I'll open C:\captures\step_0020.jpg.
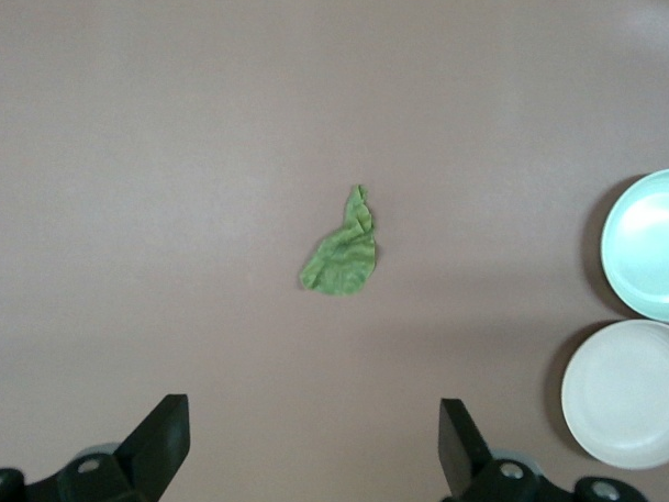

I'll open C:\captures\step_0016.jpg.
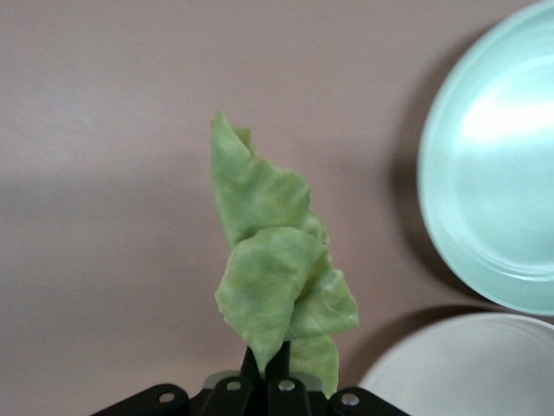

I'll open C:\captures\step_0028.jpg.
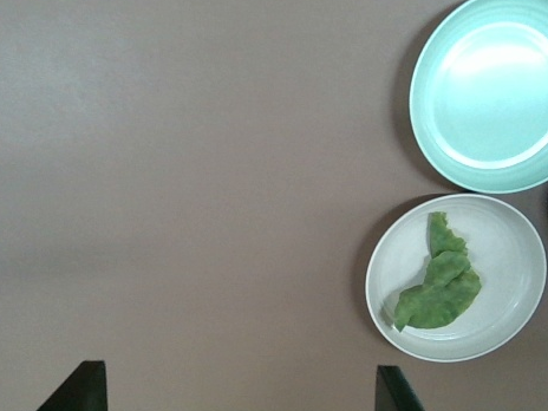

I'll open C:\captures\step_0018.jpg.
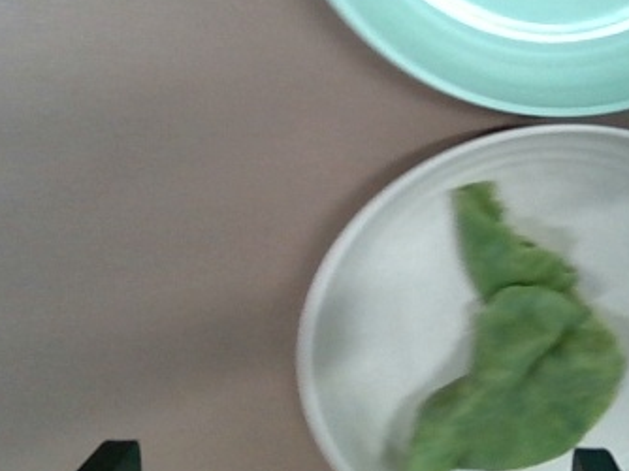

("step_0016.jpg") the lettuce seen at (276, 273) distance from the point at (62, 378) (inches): 10
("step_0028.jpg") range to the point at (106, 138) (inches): 19
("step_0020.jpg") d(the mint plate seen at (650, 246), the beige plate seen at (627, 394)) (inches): 8
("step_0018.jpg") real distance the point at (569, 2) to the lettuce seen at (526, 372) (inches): 6
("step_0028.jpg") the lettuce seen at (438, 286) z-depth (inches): 19
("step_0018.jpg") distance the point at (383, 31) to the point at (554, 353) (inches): 6
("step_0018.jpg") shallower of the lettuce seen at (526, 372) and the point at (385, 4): point at (385, 4)
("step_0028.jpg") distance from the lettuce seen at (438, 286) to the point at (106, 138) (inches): 15
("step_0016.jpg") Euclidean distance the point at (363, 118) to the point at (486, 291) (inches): 6
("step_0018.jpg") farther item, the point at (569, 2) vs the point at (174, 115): point at (174, 115)
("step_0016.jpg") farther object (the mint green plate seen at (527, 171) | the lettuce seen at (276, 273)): mint green plate
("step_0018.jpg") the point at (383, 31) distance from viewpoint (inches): 10
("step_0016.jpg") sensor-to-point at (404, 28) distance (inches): 10
